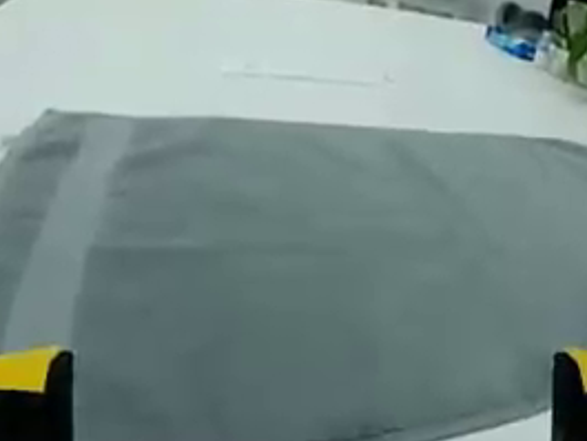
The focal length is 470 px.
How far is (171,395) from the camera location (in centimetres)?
21.7

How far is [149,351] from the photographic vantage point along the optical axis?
0.24m

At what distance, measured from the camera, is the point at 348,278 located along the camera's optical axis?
308 millimetres

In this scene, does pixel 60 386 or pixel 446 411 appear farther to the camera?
pixel 446 411

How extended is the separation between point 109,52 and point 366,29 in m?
0.54

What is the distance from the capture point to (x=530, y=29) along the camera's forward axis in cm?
94.5

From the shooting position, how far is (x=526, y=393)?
24.1cm

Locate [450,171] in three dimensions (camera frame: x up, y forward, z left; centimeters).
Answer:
(4.6, 45.1, -15.7)

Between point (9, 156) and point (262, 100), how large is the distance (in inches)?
11.23

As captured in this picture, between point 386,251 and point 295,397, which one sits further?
point 386,251

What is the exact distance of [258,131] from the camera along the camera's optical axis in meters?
0.46

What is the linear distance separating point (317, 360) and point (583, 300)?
21.7cm

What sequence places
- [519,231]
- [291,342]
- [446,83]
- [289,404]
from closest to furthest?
[289,404]
[291,342]
[519,231]
[446,83]

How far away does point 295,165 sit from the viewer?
0.41m

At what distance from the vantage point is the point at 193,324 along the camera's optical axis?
25.7cm

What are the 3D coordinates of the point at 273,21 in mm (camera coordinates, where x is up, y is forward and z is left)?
(374, 831, 43)

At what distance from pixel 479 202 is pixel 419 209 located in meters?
0.07

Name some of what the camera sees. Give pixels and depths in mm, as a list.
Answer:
- grey towel [302,260]: 315 mm
- white table [302,49]: 708 mm
